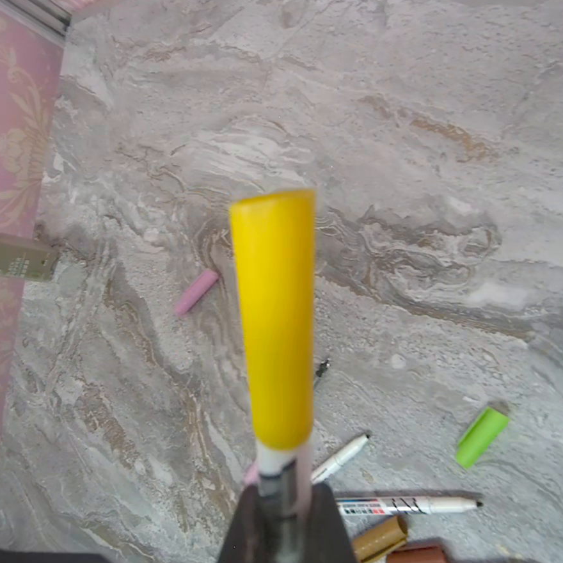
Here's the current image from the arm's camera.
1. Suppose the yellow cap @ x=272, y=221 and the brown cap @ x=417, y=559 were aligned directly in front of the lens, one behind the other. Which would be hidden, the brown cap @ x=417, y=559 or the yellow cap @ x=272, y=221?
the brown cap
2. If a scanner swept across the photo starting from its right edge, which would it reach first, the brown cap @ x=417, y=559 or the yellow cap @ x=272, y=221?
the brown cap
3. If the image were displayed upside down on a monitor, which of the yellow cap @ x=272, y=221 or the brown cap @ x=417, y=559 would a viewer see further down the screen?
the yellow cap
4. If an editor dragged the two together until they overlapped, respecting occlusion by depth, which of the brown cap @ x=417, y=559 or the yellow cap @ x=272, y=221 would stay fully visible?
the yellow cap
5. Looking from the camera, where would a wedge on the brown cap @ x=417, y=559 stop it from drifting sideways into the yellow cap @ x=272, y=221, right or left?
left
